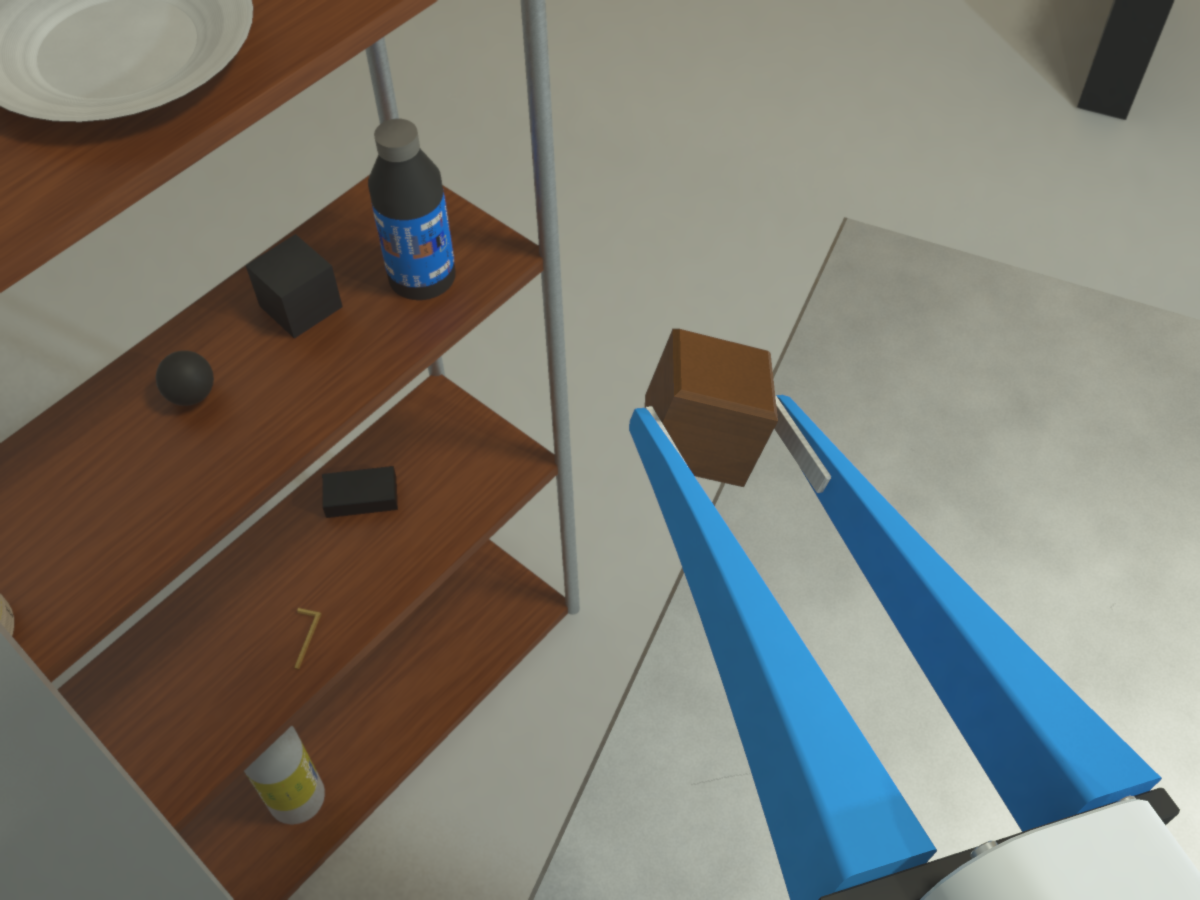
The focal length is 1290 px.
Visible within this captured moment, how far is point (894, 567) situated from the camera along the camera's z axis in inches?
11.18

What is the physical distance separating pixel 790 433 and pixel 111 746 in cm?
94.1

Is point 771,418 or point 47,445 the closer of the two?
point 771,418

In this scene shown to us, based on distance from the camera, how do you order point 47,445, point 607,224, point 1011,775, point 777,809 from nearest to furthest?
point 777,809 < point 1011,775 < point 47,445 < point 607,224

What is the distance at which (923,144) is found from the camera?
195.1cm

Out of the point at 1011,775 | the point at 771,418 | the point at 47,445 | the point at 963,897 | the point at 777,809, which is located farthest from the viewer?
the point at 47,445

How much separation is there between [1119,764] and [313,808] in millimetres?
1200

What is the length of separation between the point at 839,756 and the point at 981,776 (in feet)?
0.724

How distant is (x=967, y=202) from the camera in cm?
187.8

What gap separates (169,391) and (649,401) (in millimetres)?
671

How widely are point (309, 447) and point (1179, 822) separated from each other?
2.110ft

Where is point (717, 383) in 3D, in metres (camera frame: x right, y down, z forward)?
(0.027, -0.015, 0.297)

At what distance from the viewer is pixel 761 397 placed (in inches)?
11.73

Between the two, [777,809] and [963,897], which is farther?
[777,809]

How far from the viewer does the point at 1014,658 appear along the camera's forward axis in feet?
0.869

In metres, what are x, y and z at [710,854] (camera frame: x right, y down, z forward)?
(0.036, 0.131, 0.416)

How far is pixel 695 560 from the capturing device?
0.272 meters

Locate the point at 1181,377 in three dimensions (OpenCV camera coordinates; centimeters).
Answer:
(23.8, -3.0, 52.6)

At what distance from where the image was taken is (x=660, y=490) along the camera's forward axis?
28.8cm

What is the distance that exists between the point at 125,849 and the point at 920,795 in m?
0.510

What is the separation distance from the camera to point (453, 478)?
1.244m

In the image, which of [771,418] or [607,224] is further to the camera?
[607,224]

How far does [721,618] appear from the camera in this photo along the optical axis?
261 millimetres
